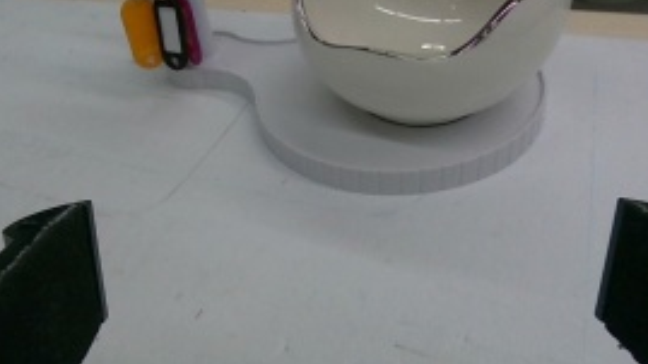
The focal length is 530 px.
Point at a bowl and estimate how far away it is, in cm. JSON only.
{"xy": [434, 20], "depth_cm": 30.0}
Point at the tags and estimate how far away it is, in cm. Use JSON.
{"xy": [162, 25], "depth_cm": 32.8}
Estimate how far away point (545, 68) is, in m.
0.326
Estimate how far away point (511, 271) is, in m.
0.221
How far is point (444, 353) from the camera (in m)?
0.199
